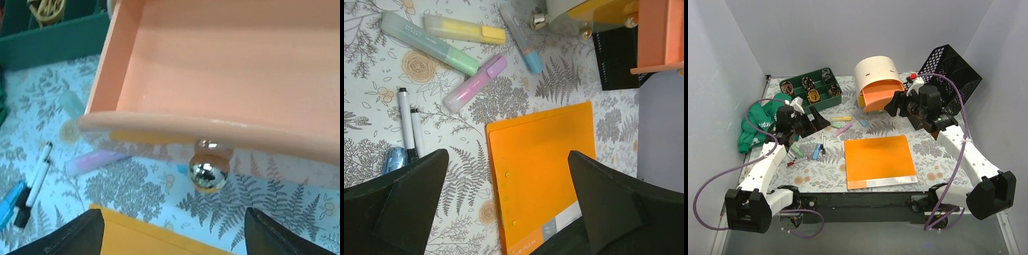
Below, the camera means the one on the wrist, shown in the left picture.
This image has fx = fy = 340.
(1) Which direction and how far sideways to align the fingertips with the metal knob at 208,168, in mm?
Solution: Probably 18 millimetres to the right.
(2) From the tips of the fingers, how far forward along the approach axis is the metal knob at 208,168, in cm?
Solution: About 3.5 centimetres, forward only.
